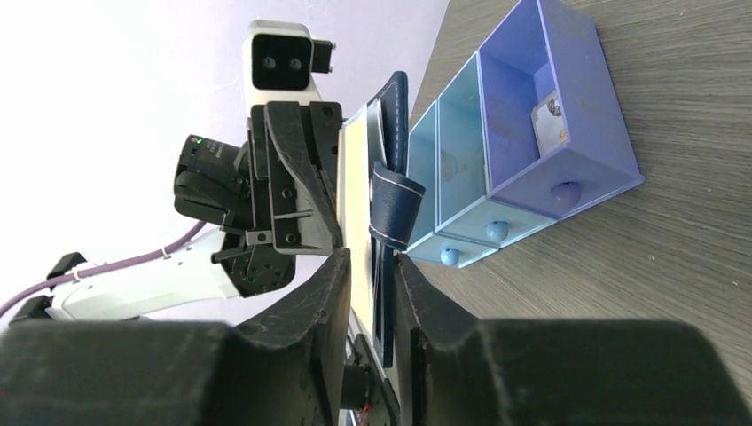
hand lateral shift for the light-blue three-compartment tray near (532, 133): Right by 5.6 inches
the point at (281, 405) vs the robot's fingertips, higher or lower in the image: Lower
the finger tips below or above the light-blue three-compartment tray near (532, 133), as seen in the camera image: Below
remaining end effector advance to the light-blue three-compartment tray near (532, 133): 7.7 inches
